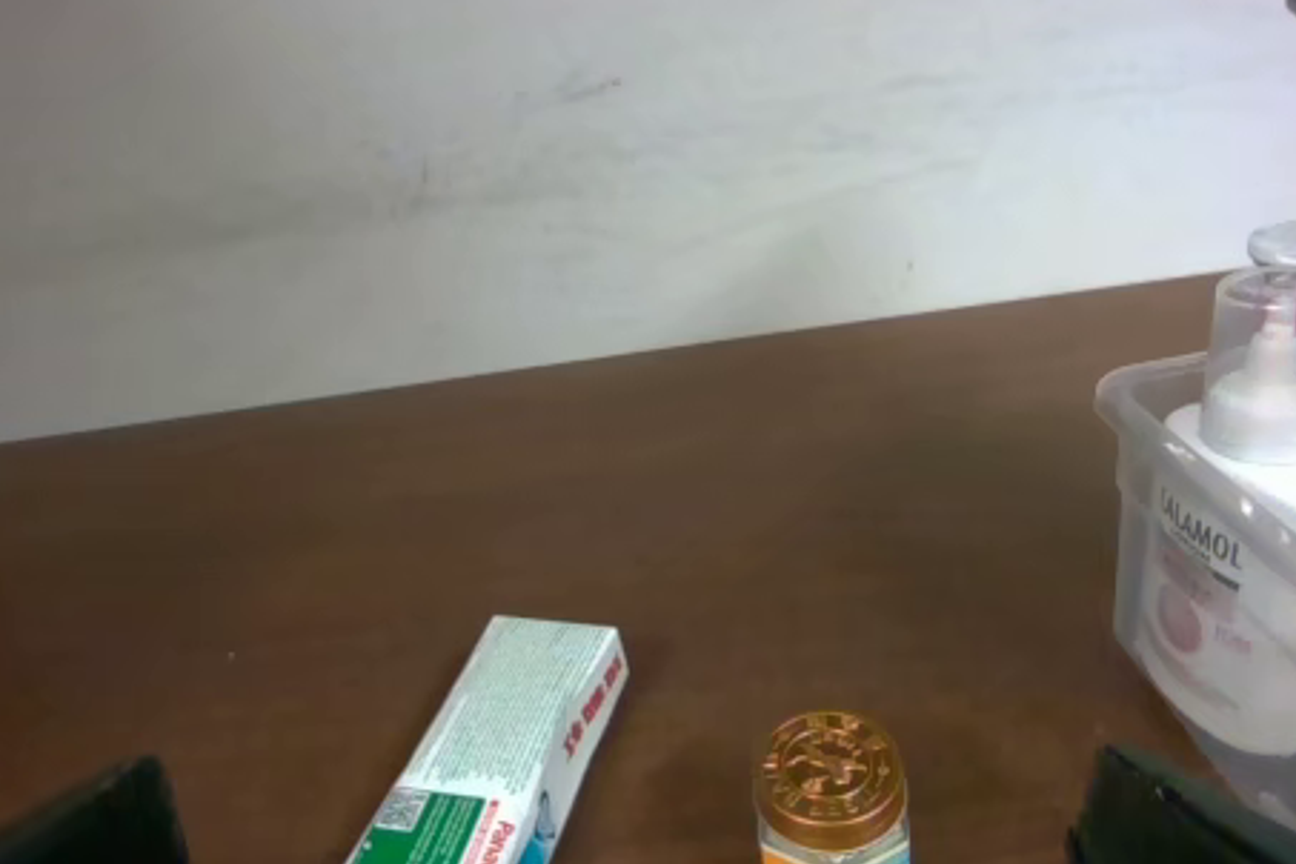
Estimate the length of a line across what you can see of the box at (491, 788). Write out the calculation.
True span ≈ 5.2 cm
Edges: (414, 756), (567, 820)
Apparent span = √((567 - 414)² + (820 - 756)²) = 166 px
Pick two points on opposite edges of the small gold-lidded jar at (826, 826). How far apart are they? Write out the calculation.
True span ≈ 3.7 cm
Edges: (760, 830), (906, 822)
Apparent span = √((906 - 760)² + (830 - 822)²) = 146 px
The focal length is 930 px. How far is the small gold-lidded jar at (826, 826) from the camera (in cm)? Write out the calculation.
Depth = focal length × true span / apparent span = 930 × 3.7 / 146 = 23.6 cm
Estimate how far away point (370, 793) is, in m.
0.325
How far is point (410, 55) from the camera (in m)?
0.541
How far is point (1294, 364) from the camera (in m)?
0.244
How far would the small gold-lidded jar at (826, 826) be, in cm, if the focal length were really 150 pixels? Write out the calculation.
Depth = focal length × true span / apparent span = 150 × 3.7 / 146 = 3.8 cm
